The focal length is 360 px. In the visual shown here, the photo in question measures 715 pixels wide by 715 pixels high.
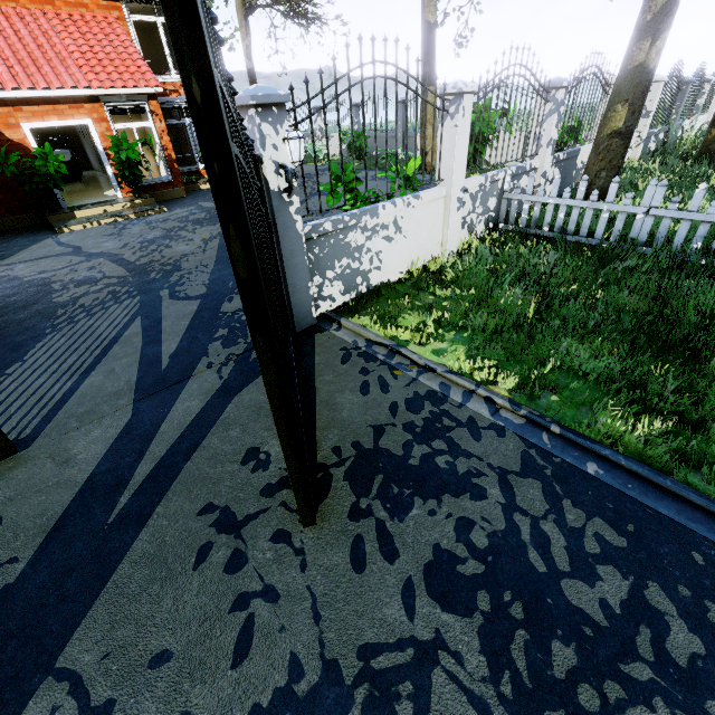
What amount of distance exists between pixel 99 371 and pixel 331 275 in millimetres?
3080

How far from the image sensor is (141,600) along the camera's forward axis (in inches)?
86.3

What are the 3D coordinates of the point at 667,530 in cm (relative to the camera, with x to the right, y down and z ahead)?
(206, 115, 238)

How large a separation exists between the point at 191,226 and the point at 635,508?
35.3 feet

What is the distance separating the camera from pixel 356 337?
4.59 metres

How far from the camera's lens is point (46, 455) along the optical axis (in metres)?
3.21

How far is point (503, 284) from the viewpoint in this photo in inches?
212

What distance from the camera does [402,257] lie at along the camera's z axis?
583 centimetres

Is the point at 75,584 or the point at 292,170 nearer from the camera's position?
the point at 75,584

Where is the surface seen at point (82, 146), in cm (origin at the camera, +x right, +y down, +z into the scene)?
(-1523, -1164, 1977)

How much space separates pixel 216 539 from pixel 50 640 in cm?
96

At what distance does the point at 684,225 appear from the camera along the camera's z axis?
5.26 meters

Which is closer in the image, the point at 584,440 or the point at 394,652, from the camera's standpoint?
the point at 394,652

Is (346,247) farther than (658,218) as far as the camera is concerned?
No

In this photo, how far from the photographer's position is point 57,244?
9086 mm

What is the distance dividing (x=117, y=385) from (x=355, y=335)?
9.19 feet

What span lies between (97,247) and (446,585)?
10.2 m

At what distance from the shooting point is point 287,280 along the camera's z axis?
4.35 m

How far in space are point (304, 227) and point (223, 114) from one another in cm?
331

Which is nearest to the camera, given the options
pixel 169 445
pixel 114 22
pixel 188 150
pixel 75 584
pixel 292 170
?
pixel 75 584

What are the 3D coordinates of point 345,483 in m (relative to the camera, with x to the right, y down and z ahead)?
(-0.09, 0.98, 2.79)

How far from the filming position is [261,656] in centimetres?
193

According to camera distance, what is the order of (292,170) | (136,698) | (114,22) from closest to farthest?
(136,698)
(292,170)
(114,22)
